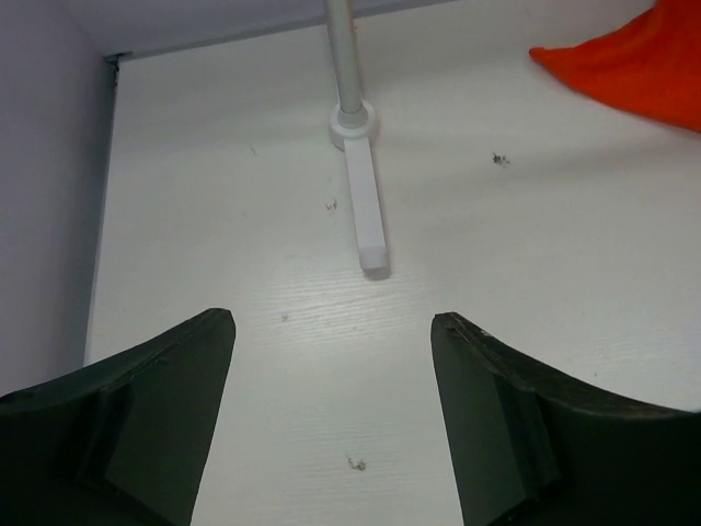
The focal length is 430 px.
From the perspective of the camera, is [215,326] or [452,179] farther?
[452,179]

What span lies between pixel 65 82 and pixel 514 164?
56.5cm

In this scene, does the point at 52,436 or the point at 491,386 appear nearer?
the point at 52,436

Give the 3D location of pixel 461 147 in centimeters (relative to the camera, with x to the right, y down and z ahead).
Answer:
(13.4, -14.2, 49.4)

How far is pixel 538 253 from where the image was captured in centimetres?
44.0

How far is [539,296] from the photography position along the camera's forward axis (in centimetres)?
42.5

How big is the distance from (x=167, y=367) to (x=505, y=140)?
0.484m

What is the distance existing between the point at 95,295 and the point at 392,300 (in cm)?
33.9

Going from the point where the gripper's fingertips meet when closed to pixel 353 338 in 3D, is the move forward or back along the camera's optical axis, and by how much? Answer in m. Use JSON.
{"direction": "forward", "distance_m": 0.285}

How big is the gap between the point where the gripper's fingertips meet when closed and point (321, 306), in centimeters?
30.3

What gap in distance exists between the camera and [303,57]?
0.573m

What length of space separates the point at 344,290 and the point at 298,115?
24.1 cm

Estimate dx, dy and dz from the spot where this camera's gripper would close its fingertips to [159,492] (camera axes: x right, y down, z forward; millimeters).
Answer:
(-35, 32, -57)

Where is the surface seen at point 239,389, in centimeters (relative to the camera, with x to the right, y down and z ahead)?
(-10.8, 12.1, 43.1)

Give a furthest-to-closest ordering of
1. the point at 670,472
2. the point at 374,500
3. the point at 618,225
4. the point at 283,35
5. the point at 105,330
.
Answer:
the point at 283,35 > the point at 105,330 > the point at 618,225 > the point at 374,500 > the point at 670,472

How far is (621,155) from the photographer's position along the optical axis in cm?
46.5

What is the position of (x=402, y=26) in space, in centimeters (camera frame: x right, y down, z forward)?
(7.6, -32.5, 56.8)

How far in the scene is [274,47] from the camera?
0.586 metres

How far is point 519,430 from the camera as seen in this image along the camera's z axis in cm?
7.5

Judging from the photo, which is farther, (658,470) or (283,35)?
(283,35)

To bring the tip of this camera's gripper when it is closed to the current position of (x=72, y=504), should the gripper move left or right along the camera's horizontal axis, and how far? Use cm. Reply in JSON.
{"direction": "left", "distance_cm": 3.8}

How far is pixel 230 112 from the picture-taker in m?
0.556

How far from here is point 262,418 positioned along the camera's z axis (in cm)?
41.9

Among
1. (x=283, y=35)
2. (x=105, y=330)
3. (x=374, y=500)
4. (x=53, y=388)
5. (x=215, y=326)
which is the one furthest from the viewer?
(x=283, y=35)

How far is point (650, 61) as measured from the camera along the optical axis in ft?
1.591

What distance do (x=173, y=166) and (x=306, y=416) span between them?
349 millimetres

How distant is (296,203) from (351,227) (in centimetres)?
7.3
